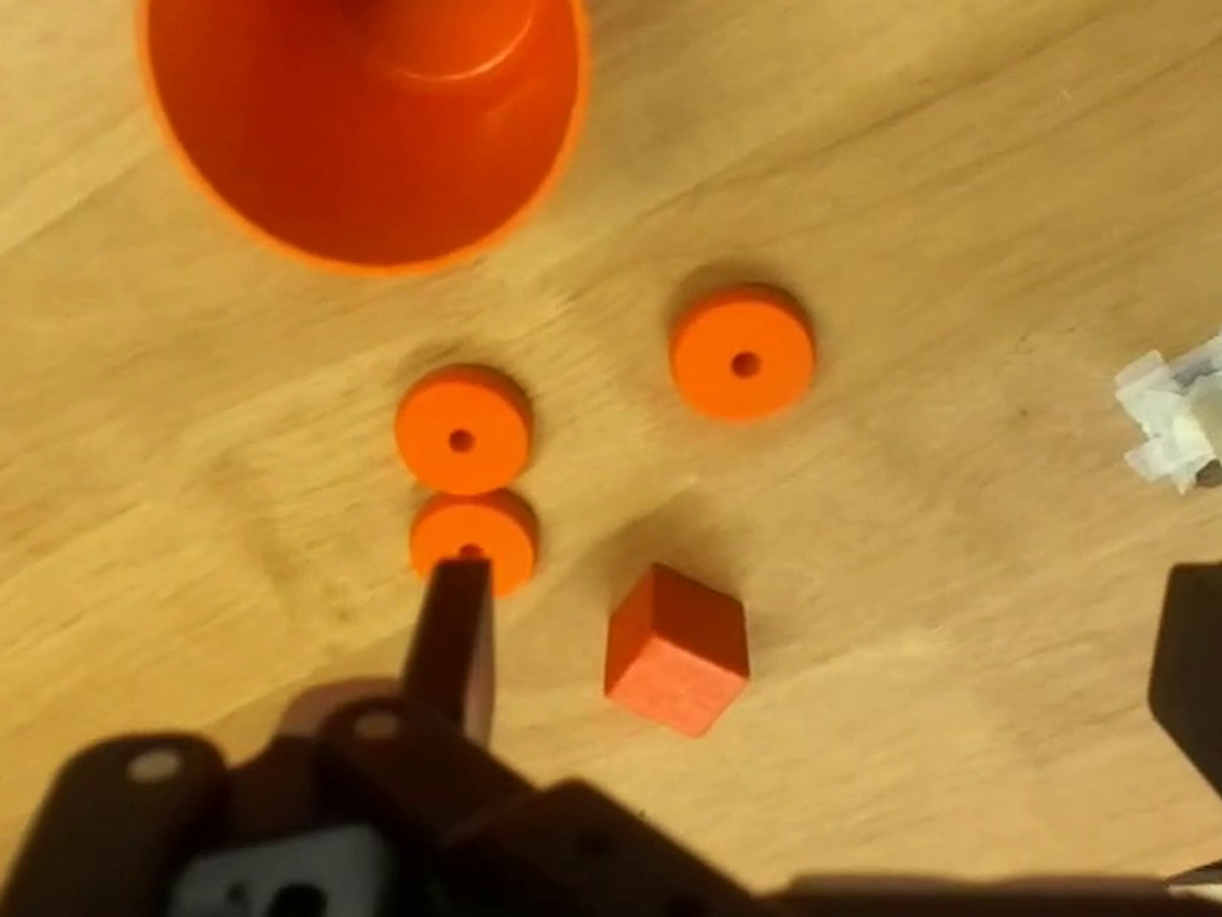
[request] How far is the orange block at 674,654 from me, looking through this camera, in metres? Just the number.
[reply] 0.337
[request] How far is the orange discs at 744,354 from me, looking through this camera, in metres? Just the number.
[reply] 0.323
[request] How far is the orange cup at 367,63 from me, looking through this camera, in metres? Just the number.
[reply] 0.286
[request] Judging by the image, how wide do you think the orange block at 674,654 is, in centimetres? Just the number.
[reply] 4.3
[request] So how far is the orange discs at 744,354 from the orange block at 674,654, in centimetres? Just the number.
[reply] 8.3
